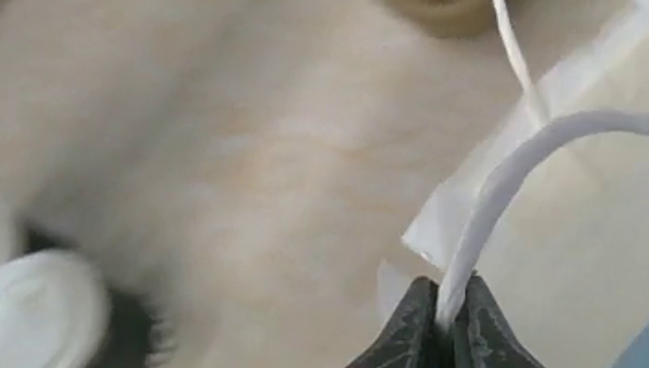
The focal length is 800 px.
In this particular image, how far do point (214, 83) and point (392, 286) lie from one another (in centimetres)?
24.8

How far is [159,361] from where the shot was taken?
618mm

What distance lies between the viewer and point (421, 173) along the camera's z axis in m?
0.562

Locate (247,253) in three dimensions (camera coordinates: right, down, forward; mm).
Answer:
(-54, 51, 612)

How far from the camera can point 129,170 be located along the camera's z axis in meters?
0.695

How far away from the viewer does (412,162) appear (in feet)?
1.865

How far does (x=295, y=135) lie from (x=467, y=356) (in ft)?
1.737

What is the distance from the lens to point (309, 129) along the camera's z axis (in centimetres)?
62.1

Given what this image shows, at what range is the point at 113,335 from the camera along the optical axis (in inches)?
21.28

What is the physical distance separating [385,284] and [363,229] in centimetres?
4.6

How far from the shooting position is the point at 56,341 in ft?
1.689

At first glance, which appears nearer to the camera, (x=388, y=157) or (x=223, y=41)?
(x=388, y=157)

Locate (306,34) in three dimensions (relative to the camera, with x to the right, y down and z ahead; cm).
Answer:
(-1.2, -12.1, 65.4)

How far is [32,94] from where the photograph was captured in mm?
782

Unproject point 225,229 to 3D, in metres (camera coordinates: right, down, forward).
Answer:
(-0.072, 0.034, 0.630)

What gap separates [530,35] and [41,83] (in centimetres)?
46.0

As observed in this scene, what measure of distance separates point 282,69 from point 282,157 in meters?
0.077

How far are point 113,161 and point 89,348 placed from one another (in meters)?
0.225

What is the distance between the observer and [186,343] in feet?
2.011
